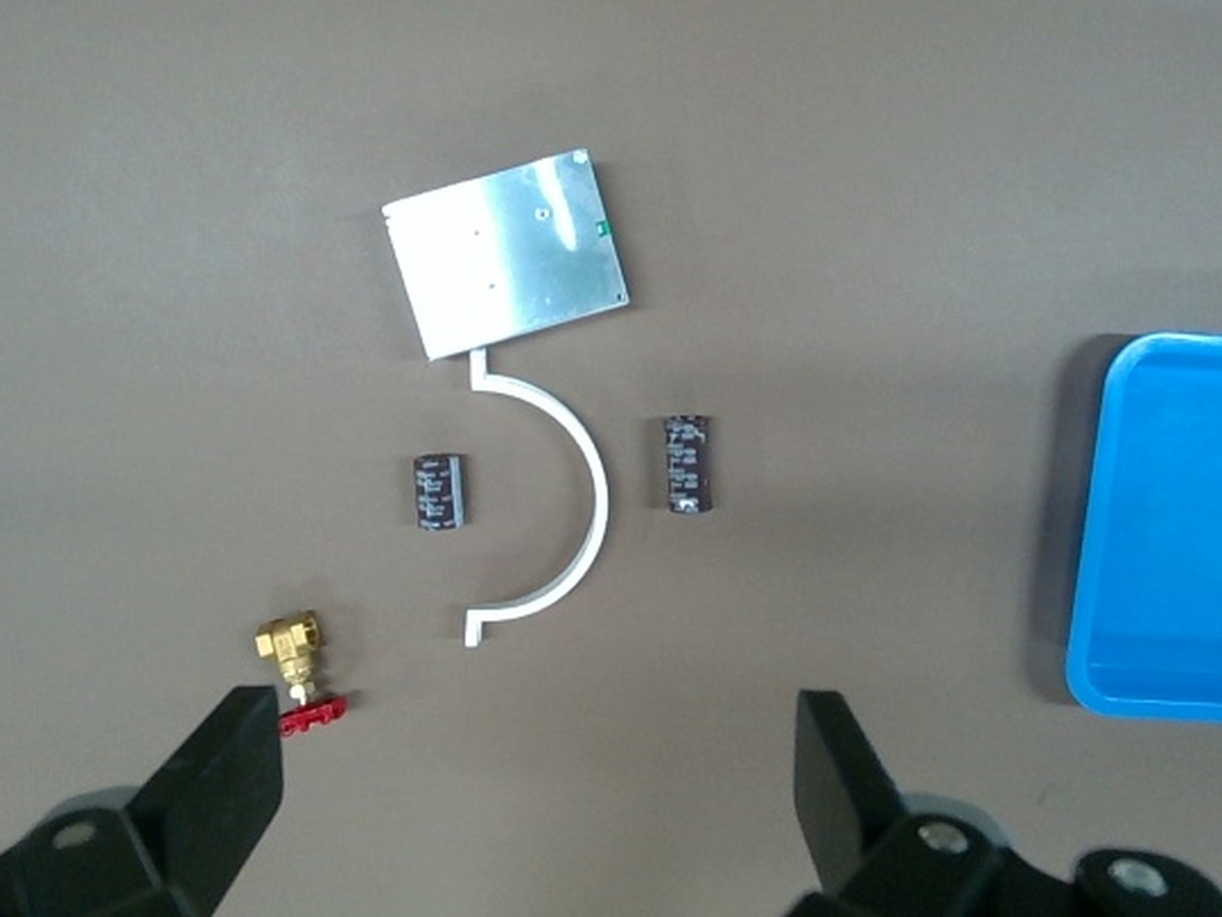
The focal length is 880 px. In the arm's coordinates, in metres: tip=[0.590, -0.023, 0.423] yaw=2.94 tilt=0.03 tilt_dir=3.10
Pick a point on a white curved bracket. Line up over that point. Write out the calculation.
White curved bracket: pixel (491, 385)
Going straight down, the gripper lands at: (558, 447)
Error right in the picture ≈ -0.043 m
Error up in the picture ≈ 0.043 m
Picture right, in the arm's axes = (cos(yaw), sin(yaw)) = (cos(2.94), sin(2.94)) = (-0.980, 0.200)
Picture up, in the arm's axes = (-sin(yaw), cos(yaw)) = (-0.200, -0.980)
Move = error right × picture right + error up × picture up = -0.043 × (-0.980, 0.200) + 0.043 × (-0.200, -0.980) = (0.034, -0.051) m
Target = tip + move = (0.590, -0.023) + (0.034, -0.051) = (0.624, -0.074) m
Length of the move = √(0.034² + (-0.051)²) = 0.061 m
Lined up before the move (within 0.02 m)? 0.061 ≥ 0.02, so no
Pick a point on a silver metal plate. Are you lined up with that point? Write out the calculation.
Silver metal plate: pixel (507, 256)
Going straight down, the gripper lands at: (558, 447)
Error right in the picture ≈ -0.029 m
Error up in the picture ≈ 0.124 m
Picture right, in the arm's axes = (cos(yaw), sin(yaw)) = (cos(2.94), sin(2.94)) = (-0.980, 0.200)
Picture up, in the arm's axes = (-sin(yaw), cos(yaw)) = (-0.200, -0.980)
Move = error right × picture right + error up × picture up = -0.029 × (-0.980, 0.200) + 0.124 × (-0.200, -0.980) = (0.004, -0.127) m
Target = tip + move = (0.590, -0.023) + (0.004, -0.127) = (0.594, -0.150) m
Length of the move = √(0.004² + (-0.127)²) = 0.127 m
Lined up (within 0.02 m)? 0.127 ≥ 0.02, so no
